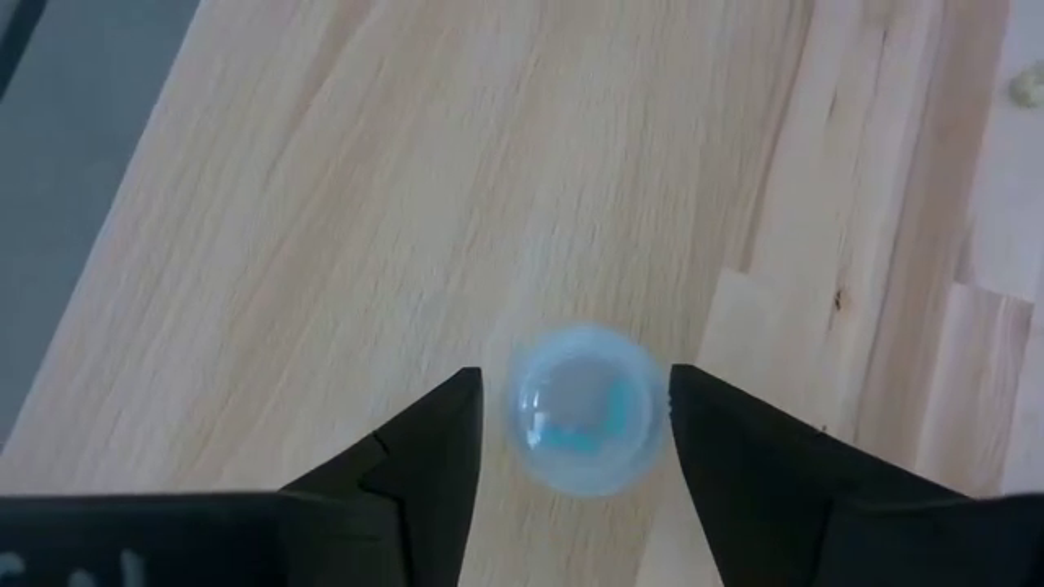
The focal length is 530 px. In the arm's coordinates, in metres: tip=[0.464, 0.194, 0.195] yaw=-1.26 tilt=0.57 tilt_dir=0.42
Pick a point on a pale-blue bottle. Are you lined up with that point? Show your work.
Pale-blue bottle: pixel (589, 406)
Spot straight below the gripper: (573, 397)
Offset right in the picture ~ 0.004 m
Offset up in the picture ~ -0.002 m
Picture right, in the arm's axes = (cos(yaw), sin(yaw)) = (cos(-1.26), sin(-1.26)) = (0.306, -0.952)
Picture up, in the arm's axes = (-sin(yaw), cos(yaw)) = (0.952, 0.306)
Move = offset right * picture right + offset up * picture up = 0.004 * (0.306, -0.952) + (-0.002) * (0.952, 0.306) = (-0.001, -0.004) m
Goal = tip + move = (0.464, 0.194) + (-0.001, -0.004) = (0.463, 0.190) m
Distance to move = sqrt((-0.001)**2 + (-0.004)**2) = 0.004 m
Lined up (within 0.02 m)? 0.004 < 0.02, so yes
